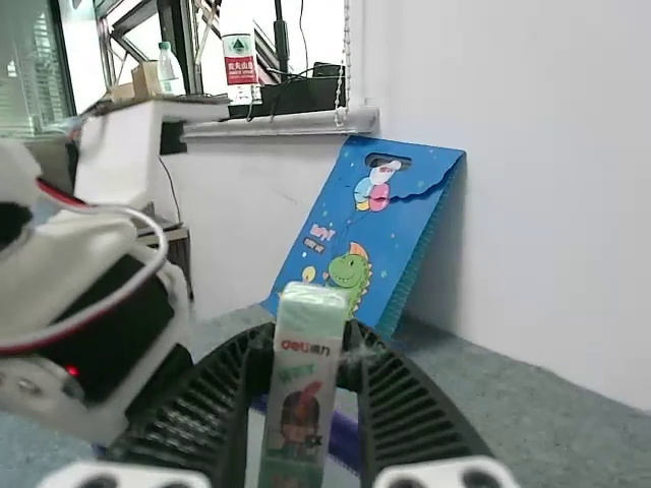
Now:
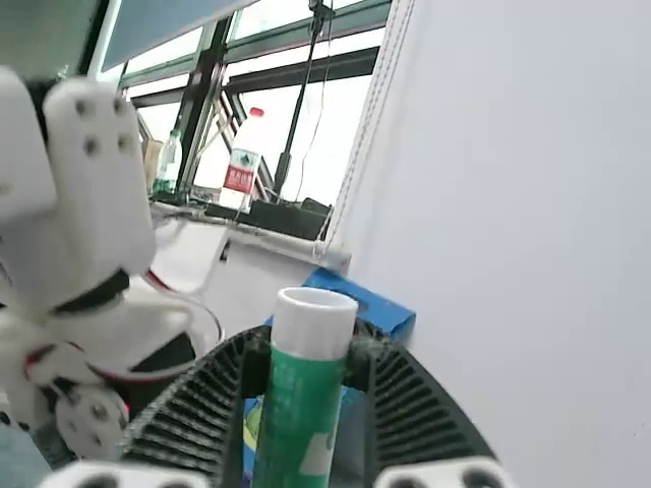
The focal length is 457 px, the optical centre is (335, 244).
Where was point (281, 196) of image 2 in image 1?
[289, 72]
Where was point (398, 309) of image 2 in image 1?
[445, 152]
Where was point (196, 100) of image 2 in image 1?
[173, 3]
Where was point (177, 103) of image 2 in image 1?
[156, 13]
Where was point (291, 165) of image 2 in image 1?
[289, 32]
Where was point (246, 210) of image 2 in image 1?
[259, 101]
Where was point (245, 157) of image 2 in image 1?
[237, 42]
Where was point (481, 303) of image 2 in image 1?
[539, 113]
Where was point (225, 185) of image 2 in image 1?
[229, 82]
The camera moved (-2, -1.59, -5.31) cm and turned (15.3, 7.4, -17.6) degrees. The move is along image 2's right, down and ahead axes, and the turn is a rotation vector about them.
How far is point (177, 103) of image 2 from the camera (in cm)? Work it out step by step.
Match in image 1: (156, 13)
Lens distortion: small
Without the rotation = (156, 13) rotated by (-15.3, -7.4, 17.6) degrees = (166, 95)
Disparity in x = 166 − 177 = -11 px
Pixels from centre = 166 − 335 = -169 px
Depth = (focal length × move right − pixels from centre × move ahead) / disparity = (457 × (-2) − (-169) × (-5.31)) / (-11) = (-914 − 897.39) / (-11) = -1811.39 / (-11) = 164.7 cm
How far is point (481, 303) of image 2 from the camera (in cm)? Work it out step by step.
Match in image 1: (539, 113)
Lens distortion: small
Without the rotation = (539, 113) rotated by (-15.3, -7.4, 17.6) degrees = (478, 294)
Disparity in y = 294 − 303 = -9 px, too small to triangulate
Depth ≈ 51.1 cm
